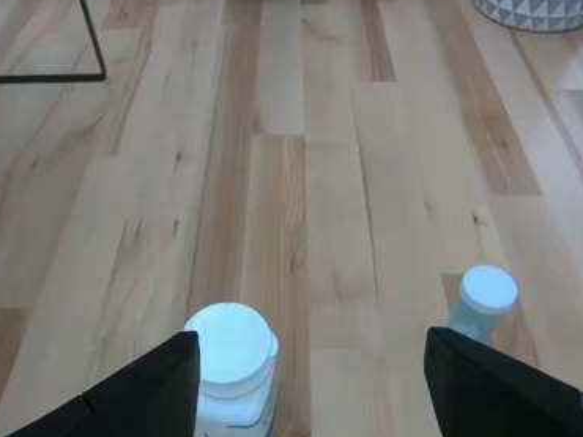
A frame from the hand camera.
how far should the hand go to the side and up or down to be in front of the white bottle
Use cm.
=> Left: 2.4 cm, then down: 5.7 cm.
